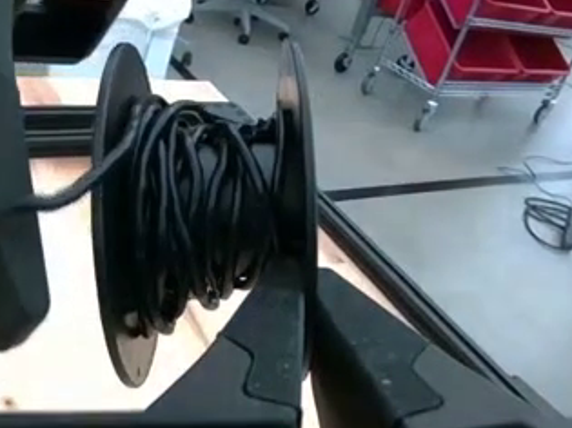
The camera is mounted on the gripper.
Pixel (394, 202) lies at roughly 234.9 cm from the camera.
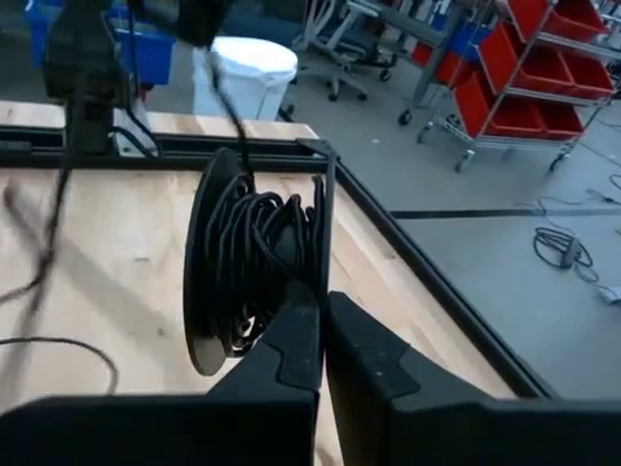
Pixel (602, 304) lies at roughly 218.2 cm from the camera.
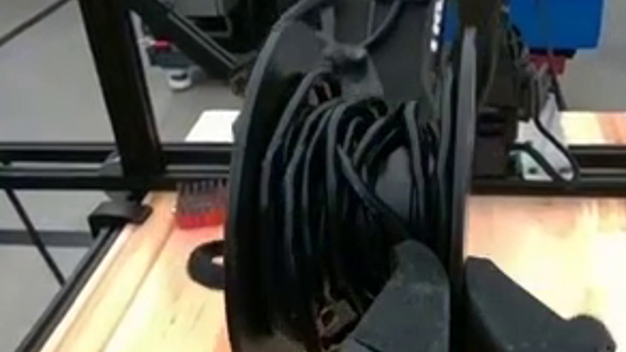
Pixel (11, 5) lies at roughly 381.7 cm from the camera.
